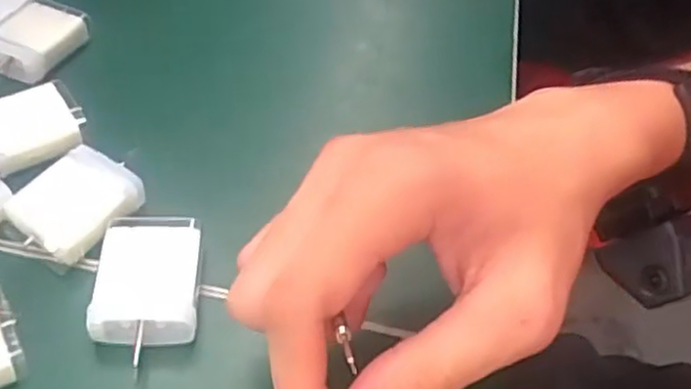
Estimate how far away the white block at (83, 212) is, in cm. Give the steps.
Edge pixels: (34, 240), (122, 164)
True size ≈ 5.3 cm
Size in the image = sqrt((122 - 34)^2 + (240 - 164)^2) = 116 px
Focal length ≈ 710 px
Distance = focal length * true size / size in the image = 710 * 5.3 / 116 = 32.4 cm
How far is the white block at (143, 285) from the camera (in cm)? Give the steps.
Edge pixels: (136, 218), (136, 369)
True size ≈ 6.2 cm
Size in the image = 369 - 218 = 151 px
Distance = focal length * true size / size in the image = 710 * 6.2 / 151 = 29.2 cm
